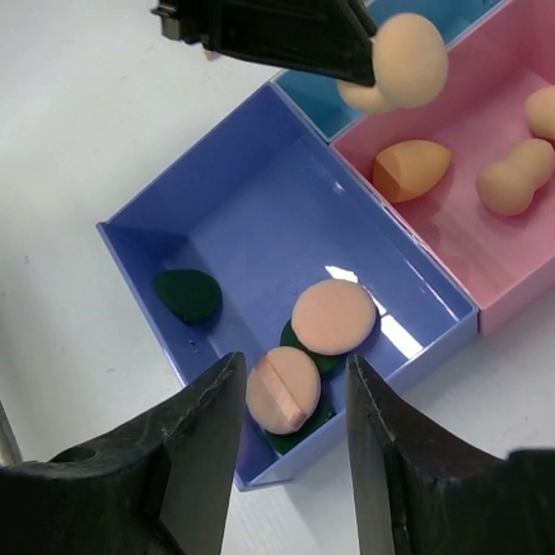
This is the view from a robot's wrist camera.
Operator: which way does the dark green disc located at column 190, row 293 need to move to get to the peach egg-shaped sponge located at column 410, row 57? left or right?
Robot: right
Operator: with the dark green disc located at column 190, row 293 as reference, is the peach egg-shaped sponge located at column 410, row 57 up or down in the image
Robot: up
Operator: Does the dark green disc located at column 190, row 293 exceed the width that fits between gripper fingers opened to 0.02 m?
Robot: yes
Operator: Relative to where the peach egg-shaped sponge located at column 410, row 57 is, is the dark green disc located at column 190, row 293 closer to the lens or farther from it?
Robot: farther
